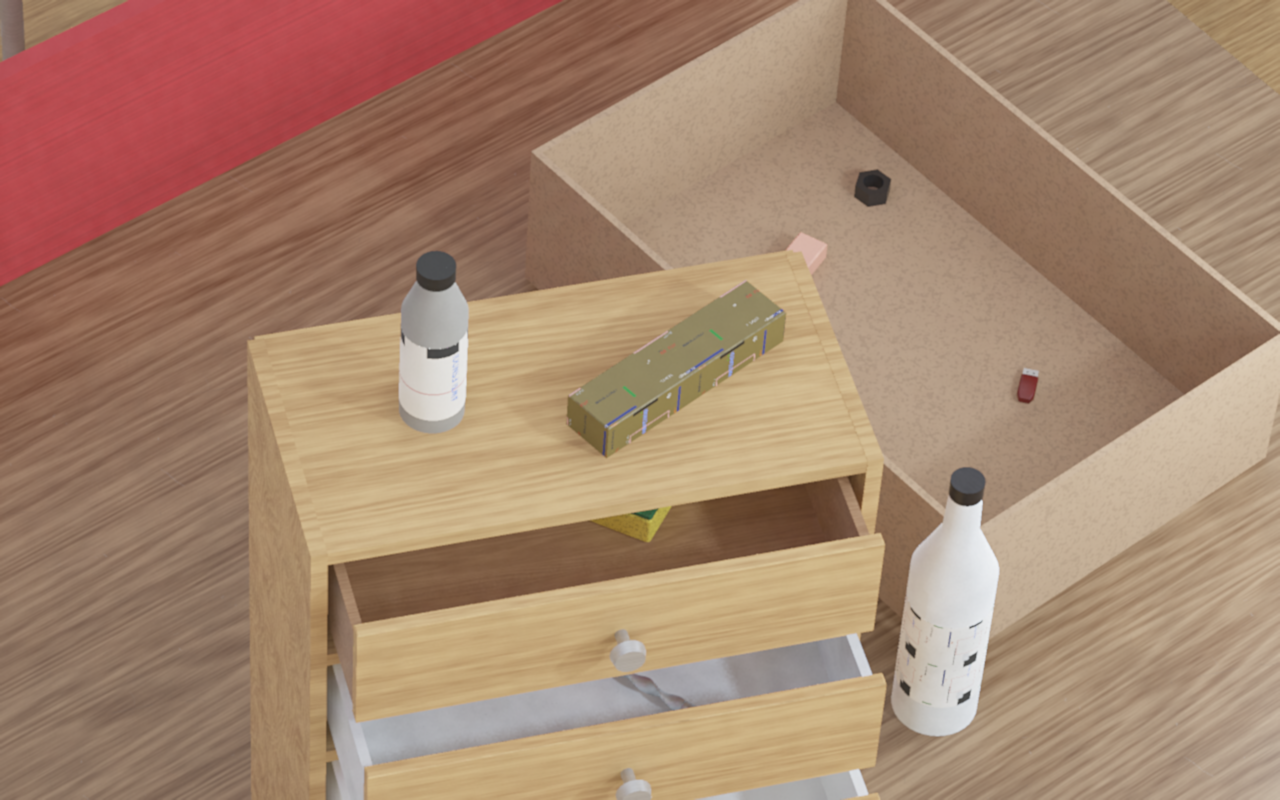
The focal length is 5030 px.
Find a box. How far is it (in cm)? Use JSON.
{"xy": [675, 368], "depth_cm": 384.2}
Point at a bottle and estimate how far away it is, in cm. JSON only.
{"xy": [947, 616], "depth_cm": 432.0}
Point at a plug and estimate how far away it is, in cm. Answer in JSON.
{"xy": [1027, 386], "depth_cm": 471.1}
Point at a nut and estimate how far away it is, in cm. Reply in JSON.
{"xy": [871, 194], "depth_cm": 485.8}
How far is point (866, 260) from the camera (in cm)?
482.2
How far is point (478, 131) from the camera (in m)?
4.916
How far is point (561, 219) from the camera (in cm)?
467.8
